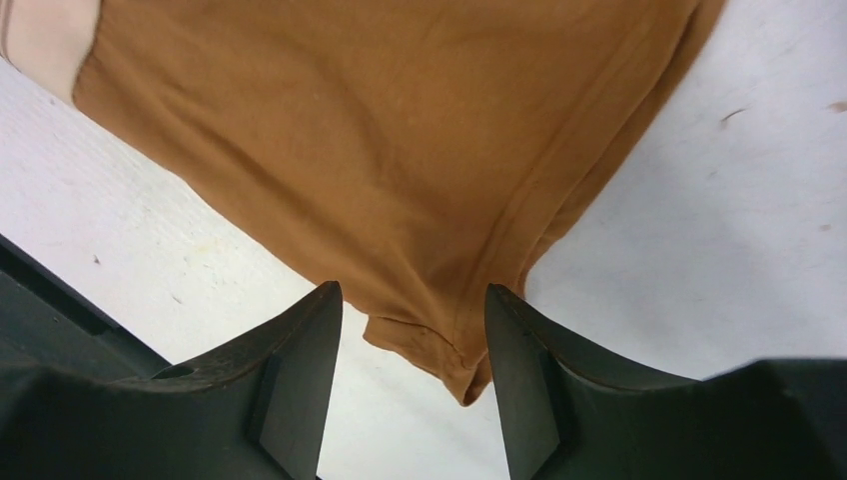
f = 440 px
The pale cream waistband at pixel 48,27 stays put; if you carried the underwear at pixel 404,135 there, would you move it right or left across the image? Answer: left
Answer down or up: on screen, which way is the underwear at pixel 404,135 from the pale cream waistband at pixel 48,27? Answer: down
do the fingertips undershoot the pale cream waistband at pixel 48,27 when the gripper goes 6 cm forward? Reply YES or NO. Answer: YES
